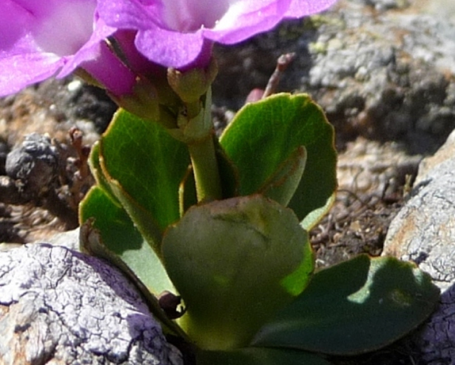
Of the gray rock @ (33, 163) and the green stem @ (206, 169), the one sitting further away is the gray rock.
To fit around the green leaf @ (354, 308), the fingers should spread 13 millimeters.
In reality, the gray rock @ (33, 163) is 9 millimeters wide.
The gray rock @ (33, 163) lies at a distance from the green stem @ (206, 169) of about 57 millimeters.
